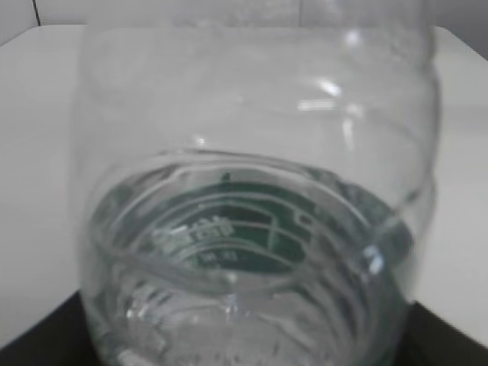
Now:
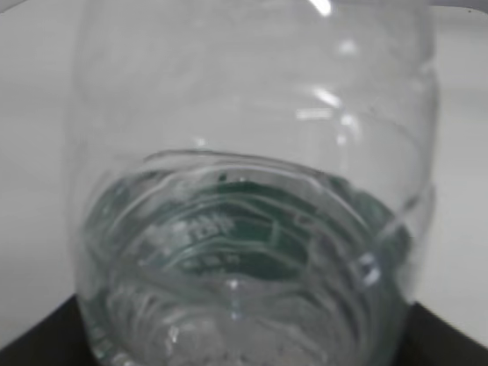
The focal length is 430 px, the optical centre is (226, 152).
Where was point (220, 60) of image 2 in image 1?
[195, 95]
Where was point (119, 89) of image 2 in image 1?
[97, 132]
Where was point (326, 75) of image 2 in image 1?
[296, 104]
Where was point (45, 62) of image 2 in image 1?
[23, 110]
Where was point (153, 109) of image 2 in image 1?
[131, 151]
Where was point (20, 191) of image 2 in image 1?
[4, 247]
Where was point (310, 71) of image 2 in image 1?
[281, 100]
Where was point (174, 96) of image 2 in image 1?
[151, 135]
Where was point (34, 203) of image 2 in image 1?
[18, 258]
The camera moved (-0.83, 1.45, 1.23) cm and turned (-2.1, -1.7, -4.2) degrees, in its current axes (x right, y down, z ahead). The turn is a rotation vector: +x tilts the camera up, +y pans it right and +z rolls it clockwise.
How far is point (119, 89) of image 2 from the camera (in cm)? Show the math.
Same point in image 1: (97, 132)
Lens distortion: small
With the camera's turn undone = (97, 132) rotated by (2.1, 1.7, 4.2) degrees = (113, 108)
Disparity in y = 108 - 89 = 19 px
Pixels from centre = 108 - 152 = -44 px
Depth = (focal length × move down - pixels from centre × move ahead) / disparity = (430 × 1.45 - (-44) × 1.23) / 19 = (623.5 - (-54.12)) / 19 = 677.62 / 19 = 35.7 cm
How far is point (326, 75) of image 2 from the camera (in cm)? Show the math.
Same point in image 1: (296, 104)
Lens distortion: small
With the camera's turn undone = (296, 104) rotated by (2.1, 1.7, 4.2) degrees = (313, 93)
Disparity in y = 93 - 75 = 18 px
Pixels from centre = 93 - 152 = -59 px
Depth = (focal length × move down - pixels from centre × move ahead) / disparity = (430 × 1.45 - (-59) × 1.23) / 18 = (623.5 - (-72.57)) / 18 = 696.07 / 18 = 38.7 cm
